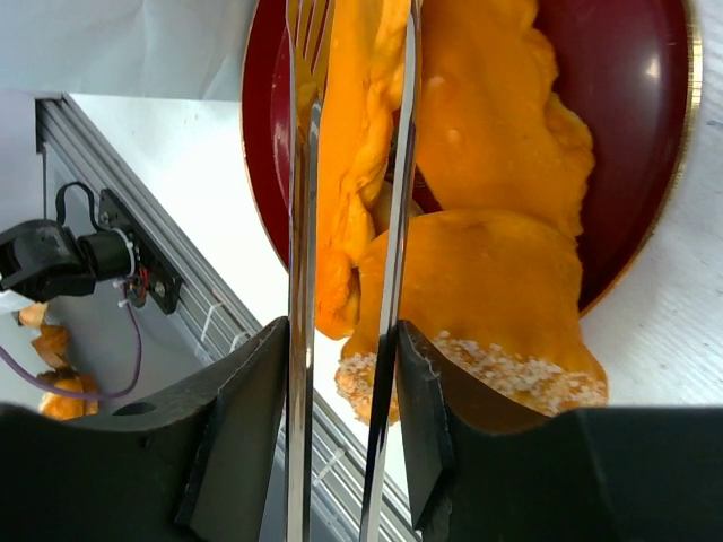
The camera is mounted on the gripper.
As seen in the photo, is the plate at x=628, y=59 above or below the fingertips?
Above.
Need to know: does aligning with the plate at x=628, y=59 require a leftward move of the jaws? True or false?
False.
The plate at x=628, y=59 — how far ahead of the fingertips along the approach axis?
12.9 centimeters.
